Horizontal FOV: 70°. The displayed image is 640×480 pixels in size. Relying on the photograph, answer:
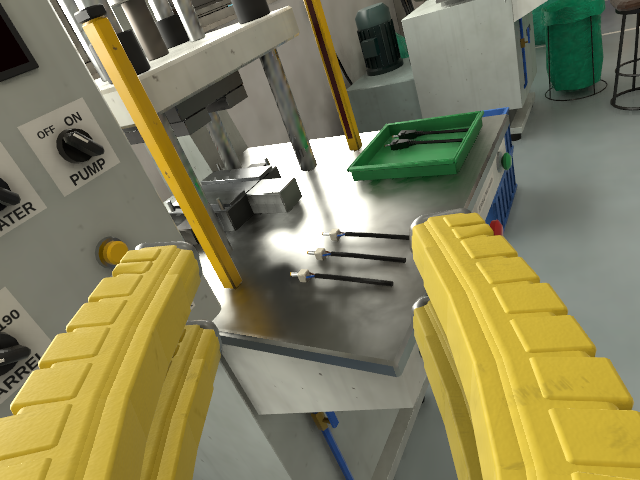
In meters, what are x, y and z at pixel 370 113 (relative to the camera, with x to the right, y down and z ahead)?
(0.354, -0.886, 3.209)

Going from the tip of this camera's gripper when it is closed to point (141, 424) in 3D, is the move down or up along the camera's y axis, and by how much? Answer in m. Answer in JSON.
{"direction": "down", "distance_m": 0.018}

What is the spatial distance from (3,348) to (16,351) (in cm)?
1.5

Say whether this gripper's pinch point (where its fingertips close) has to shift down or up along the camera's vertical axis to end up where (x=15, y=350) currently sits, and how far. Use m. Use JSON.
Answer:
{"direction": "down", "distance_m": 0.064}

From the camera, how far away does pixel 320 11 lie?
2.864 feet

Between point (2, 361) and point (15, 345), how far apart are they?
0.080ft

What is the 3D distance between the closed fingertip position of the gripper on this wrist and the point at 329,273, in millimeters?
505

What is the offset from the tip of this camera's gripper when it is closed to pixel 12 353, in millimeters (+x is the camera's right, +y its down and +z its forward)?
(-221, 65, 188)

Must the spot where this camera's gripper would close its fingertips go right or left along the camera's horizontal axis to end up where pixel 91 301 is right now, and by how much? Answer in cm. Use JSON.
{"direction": "left", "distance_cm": 5.4}

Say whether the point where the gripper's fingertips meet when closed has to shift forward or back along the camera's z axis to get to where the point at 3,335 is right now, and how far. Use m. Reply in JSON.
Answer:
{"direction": "forward", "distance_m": 0.197}

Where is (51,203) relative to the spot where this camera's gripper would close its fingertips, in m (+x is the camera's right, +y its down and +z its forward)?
(-0.219, -0.048, 0.233)

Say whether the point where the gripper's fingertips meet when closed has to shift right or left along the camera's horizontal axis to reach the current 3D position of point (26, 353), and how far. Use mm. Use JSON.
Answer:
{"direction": "left", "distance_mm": 215}

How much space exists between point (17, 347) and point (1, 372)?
22 mm

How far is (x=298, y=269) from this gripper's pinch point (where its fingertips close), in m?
0.540

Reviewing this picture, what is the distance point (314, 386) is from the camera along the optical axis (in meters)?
0.622

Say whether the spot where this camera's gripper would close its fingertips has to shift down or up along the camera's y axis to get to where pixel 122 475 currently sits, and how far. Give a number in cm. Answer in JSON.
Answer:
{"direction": "down", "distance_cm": 2.1}

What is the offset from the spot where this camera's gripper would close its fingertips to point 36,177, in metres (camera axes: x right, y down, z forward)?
(-0.225, -0.068, 0.223)

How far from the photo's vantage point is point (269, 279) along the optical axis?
687 mm

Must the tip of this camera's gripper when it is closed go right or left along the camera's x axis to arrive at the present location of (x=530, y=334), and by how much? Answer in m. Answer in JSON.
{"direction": "right", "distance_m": 0.042}

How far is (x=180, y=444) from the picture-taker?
111mm
